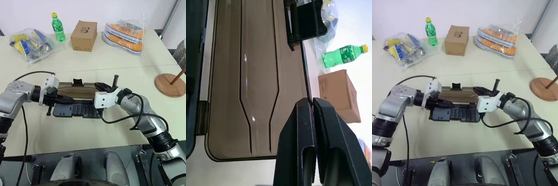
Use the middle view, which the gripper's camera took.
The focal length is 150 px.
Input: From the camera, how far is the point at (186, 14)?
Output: 0.152 metres
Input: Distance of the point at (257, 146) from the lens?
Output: 0.124 metres
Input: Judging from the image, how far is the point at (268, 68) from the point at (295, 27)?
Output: 0.044 metres
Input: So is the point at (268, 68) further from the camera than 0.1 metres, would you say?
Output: Yes
